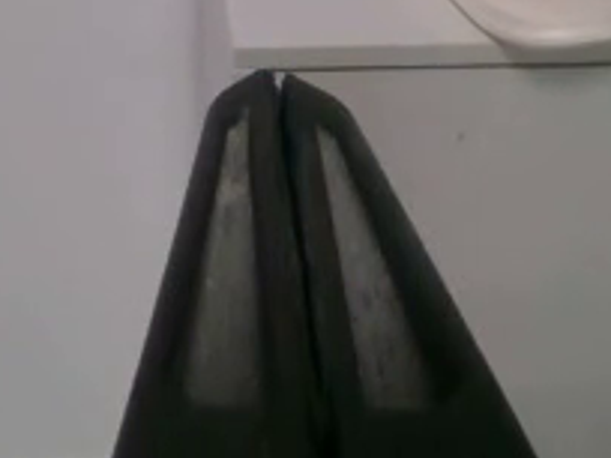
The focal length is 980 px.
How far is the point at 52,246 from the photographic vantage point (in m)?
0.677

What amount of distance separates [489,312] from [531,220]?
0.052m

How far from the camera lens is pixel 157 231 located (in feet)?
2.215

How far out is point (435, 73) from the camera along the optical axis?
1.063 ft

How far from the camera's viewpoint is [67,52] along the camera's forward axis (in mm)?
574

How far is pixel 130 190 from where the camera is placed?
0.651 m

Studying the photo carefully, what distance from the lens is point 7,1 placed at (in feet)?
1.797

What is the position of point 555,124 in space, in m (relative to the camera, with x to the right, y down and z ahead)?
(0.085, -0.037, 0.347)

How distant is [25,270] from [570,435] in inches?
15.19

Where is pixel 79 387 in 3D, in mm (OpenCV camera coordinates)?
(-181, 126, 787)

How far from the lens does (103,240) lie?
0.678 m

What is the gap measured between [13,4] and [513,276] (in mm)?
326

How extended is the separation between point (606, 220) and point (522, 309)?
53 millimetres

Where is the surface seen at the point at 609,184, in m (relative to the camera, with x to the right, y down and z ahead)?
(0.109, -0.017, 0.372)

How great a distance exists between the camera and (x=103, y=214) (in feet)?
2.175

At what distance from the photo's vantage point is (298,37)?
0.314 meters
